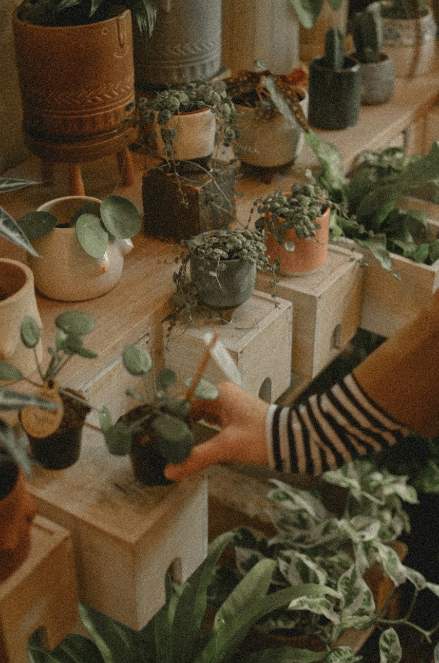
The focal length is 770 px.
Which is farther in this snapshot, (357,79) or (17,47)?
(357,79)

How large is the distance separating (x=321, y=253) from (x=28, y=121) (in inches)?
23.9

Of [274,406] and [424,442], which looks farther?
[424,442]

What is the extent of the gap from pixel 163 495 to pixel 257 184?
921 mm

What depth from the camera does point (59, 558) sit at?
0.99 meters

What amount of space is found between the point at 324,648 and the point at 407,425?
72 cm

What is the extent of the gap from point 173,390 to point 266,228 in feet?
1.13

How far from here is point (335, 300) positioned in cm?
148

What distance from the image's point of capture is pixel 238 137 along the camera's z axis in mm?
1434

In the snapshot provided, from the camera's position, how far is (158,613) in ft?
4.31

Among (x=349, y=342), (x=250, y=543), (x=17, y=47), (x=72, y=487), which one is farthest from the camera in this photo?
(x=349, y=342)

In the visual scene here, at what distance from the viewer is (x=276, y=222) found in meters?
1.40

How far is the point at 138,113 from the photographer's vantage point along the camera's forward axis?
156 cm

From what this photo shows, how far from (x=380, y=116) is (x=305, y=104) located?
1.21 ft

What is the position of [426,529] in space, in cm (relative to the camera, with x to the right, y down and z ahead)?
(56, 53, 206)

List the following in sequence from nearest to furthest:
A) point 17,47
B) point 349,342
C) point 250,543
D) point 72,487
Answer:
point 72,487
point 17,47
point 250,543
point 349,342

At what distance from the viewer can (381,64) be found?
205cm

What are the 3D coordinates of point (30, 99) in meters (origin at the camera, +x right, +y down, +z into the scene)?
(-0.34, -0.42, 1.40)

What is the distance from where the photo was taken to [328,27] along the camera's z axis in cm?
230

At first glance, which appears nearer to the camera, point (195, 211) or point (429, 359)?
point (429, 359)

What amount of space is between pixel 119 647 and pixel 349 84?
4.52ft

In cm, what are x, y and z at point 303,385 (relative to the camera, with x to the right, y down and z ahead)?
(22, 14, 196)

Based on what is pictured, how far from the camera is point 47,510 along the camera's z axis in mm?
1041
